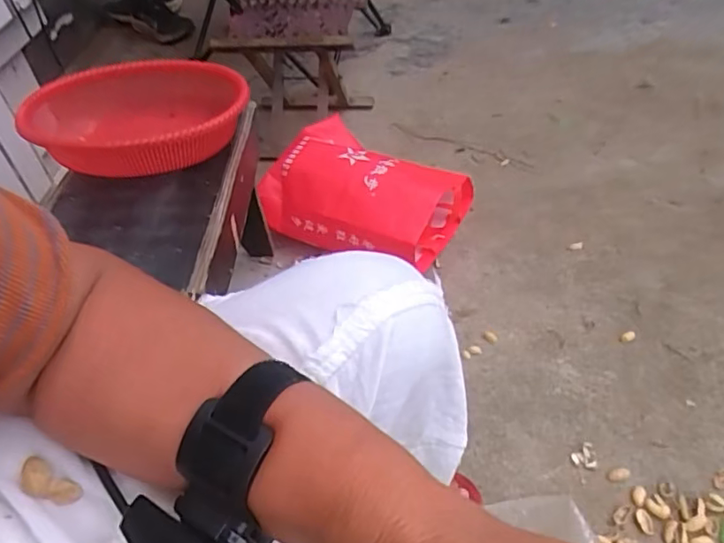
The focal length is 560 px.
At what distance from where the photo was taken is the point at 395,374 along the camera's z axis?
0.307 meters

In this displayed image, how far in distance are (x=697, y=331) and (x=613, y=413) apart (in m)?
0.241

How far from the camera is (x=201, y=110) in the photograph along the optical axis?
2.810 ft

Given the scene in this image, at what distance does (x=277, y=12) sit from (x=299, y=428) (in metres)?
1.438

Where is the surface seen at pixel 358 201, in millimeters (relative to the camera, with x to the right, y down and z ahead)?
(-6, -123, 980)

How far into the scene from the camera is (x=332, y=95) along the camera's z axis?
152.3cm

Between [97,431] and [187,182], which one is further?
[187,182]

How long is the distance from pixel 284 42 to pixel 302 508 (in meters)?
1.218

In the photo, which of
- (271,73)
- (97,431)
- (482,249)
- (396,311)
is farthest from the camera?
(271,73)

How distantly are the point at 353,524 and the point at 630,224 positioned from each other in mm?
1127

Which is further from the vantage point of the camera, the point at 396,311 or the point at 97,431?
the point at 396,311

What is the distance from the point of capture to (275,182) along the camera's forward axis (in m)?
1.024

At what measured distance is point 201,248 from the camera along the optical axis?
0.615 metres

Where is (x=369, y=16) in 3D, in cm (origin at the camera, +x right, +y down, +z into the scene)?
(2.7, -97.8, 214.6)

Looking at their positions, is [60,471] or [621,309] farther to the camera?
[621,309]

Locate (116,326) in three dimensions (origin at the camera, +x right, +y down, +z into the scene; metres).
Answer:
(-0.113, 0.025, 0.255)

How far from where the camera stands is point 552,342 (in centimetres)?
90.3

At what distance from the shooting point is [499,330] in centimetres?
92.3

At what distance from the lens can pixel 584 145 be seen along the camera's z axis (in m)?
1.319

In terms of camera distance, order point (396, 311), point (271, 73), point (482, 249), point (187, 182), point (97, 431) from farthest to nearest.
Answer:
point (271, 73)
point (482, 249)
point (187, 182)
point (396, 311)
point (97, 431)

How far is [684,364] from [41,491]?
890 mm

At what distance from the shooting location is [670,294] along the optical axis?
99.0 centimetres
